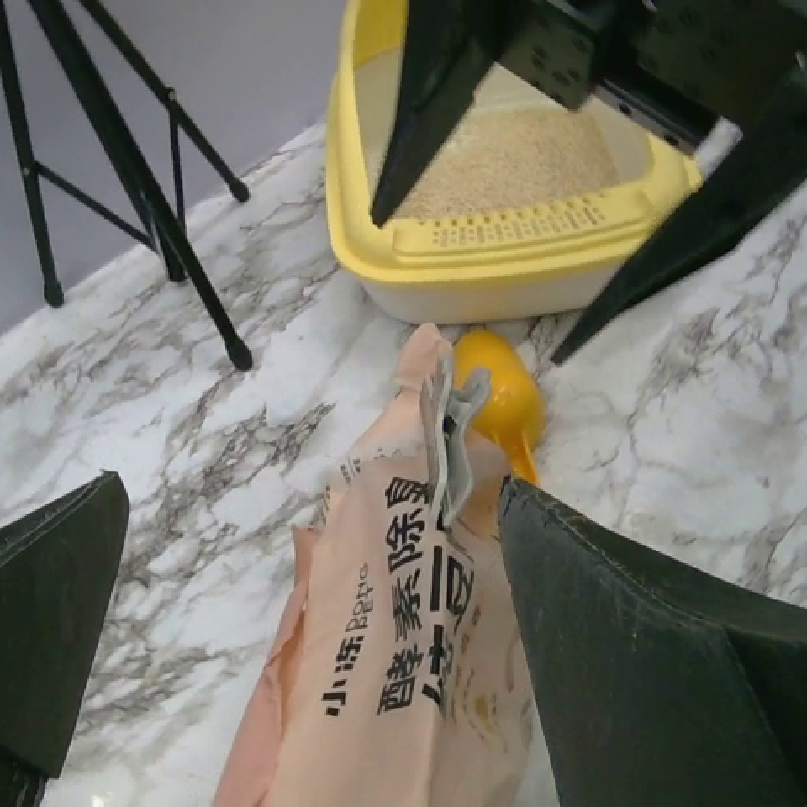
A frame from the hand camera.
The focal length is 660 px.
If the robot picked up the litter box @ (532, 256), it would carry it to the paper bag @ (390, 698) by moving it to the left in the frame.
the paper bag @ (390, 698) is the destination; in depth from the camera, the yellow scoop @ (510, 421) goes closer
Sliding the paper bag @ (390, 698) over to the yellow scoop @ (510, 421) would move it in the image in this vertical direction: up.
